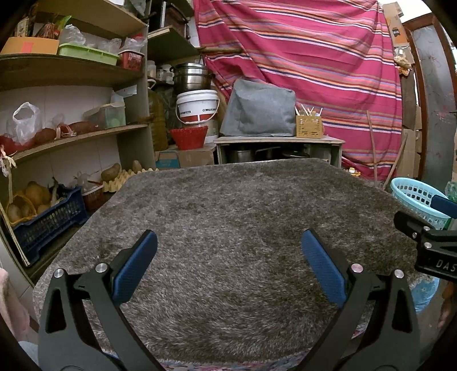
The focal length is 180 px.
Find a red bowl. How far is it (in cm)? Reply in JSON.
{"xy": [188, 138], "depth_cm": 95.5}
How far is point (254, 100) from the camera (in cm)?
97.5
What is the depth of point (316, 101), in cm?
113.4
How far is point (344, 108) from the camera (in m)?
1.116
